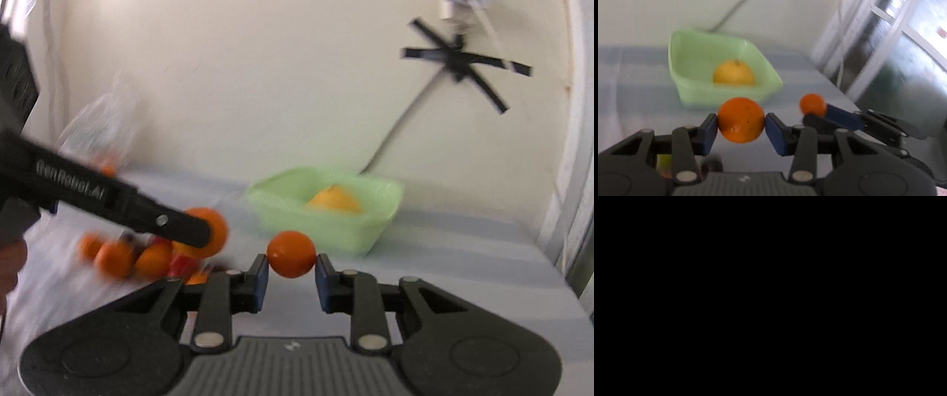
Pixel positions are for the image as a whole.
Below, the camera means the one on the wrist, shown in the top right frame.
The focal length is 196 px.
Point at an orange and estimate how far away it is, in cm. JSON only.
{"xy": [740, 119], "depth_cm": 13.5}
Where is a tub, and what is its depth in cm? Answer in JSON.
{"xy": [697, 49], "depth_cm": 37.8}
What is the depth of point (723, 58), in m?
0.40
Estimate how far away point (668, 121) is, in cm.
23.5
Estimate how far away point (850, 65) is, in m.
0.58
